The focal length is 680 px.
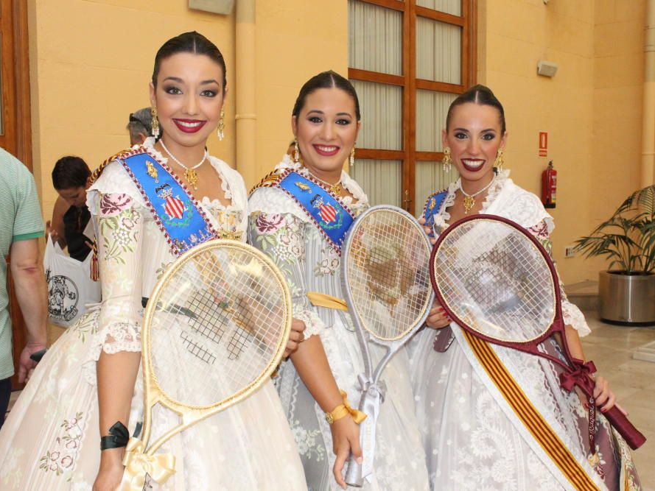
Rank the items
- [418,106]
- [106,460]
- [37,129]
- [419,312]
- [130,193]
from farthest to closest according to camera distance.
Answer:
[418,106] > [37,129] > [419,312] > [130,193] > [106,460]

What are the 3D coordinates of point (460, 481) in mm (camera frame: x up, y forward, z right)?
(-636, 1839, 358)

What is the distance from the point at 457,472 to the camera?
1.84m

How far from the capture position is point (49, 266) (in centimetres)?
290

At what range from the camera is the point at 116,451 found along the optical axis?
1.20 metres

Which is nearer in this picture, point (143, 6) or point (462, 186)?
point (462, 186)

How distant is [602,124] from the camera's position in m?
8.32

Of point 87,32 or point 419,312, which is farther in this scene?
point 87,32

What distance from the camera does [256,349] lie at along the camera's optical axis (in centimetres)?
141

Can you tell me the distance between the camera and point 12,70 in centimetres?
378

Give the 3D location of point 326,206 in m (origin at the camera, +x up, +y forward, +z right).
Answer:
(0.10, 1.78, 0.00)

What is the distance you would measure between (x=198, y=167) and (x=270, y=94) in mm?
3325

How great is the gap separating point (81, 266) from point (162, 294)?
159 cm

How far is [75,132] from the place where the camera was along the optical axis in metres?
3.88

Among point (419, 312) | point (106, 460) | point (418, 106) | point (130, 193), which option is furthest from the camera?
point (418, 106)

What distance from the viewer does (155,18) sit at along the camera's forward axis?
4.17m

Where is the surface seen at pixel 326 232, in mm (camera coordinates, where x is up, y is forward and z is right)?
(32, 1756, -4)

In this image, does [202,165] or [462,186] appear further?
[462,186]

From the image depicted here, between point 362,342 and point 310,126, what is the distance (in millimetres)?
609

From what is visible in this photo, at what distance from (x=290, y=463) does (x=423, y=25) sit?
5.80 metres

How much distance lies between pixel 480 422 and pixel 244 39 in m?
3.39

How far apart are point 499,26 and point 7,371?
6135 mm

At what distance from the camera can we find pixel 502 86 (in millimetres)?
7046
